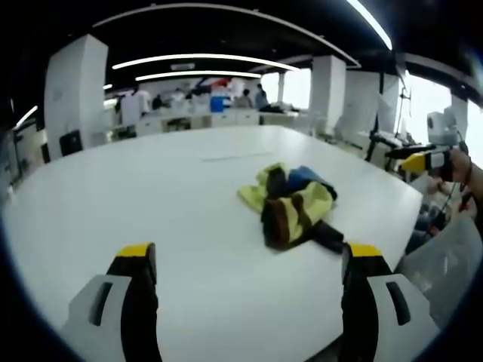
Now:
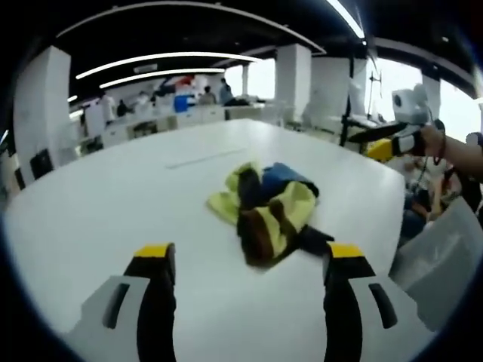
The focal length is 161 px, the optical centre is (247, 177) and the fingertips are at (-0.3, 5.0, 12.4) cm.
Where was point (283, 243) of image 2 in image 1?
[299, 231]
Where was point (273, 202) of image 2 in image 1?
[295, 195]
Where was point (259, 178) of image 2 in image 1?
[286, 176]
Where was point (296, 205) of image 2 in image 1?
[314, 202]
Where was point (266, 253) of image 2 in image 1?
[283, 236]
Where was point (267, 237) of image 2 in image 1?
[285, 222]
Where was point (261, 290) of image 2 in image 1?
[274, 268]
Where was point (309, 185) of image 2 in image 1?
[329, 188]
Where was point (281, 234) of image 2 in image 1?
[298, 223]
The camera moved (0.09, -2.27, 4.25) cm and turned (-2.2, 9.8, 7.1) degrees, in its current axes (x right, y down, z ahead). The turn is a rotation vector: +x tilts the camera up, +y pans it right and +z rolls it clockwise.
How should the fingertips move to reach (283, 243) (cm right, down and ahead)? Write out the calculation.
Same point in image 1: (299, 231)
Lens distortion: small
With the camera's turn undone = (299, 231) rotated by (2.2, -9.8, -7.1) degrees = (275, 217)
Parallax in y = 217 - 243 = -26 px
Pixels from centre = 217 - 177 = 40 px
Depth = (focal length * move down - pixels from centre * move ahead) / parallax = (161 * (-2.27) - 40 * 4.25) / (-26) = (-365.47 - 170) / (-26) = -535.47 / (-26) = 20.6 cm
Right of the camera ≈ 5.0 cm
Down from the camera ≈ 9.2 cm
From the fingertips = (right, down, depth) - fingertips = (5.0, 9.2, 20.6) - (-0.3, 5.0, 12.4) = (5.3, 4.2, 8.2) cm
Between the fingers? no
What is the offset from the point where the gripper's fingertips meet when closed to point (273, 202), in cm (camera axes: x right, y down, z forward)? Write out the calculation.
Same point in image 1: (295, 195)
Lens distortion: small
With the camera's turn undone = (295, 195) rotated by (2.2, -9.8, -7.1) degrees = (268, 184)
Parallax in y = 184 - 202 = -18 px
Pixels from centre = 184 - 177 = 7 px
Depth = (focal length * move down - pixels from centre * move ahead) / parallax = (161 * (-2.27) - 7 * 4.25) / (-18) = (-365.47 - 29.75) / (-18) = -395.22 / (-18) = 22.0 cm
Right of the camera = (x - centre x) * depth / focal length = (273 - 247) * 22.0 / 161 = 3.6 cm
Down from the camera = (y - centre y) * depth / focal length = (202 - 177) * 22.0 / 161 = 3.4 cm
From the fingertips = (right, down, depth) - fingertips = (3.6, 3.4, 22.0) - (-0.3, 5.0, 12.4) = (3.9, -1.6, 9.6) cm
Between the fingers? no
